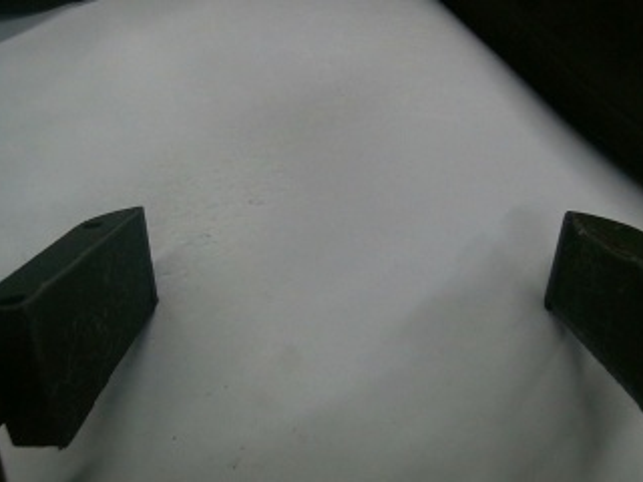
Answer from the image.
distance camera to the surface at (224, 296) - 99 millimeters
depth to the surface at (453, 274) - 103 millimeters
range the surface at (453, 274) to the surface at (414, 268) - 9 millimeters
the surface at (69, 93) depth value - 123 millimeters
true distance the surface at (199, 187) to the surface at (467, 81) - 84 millimeters
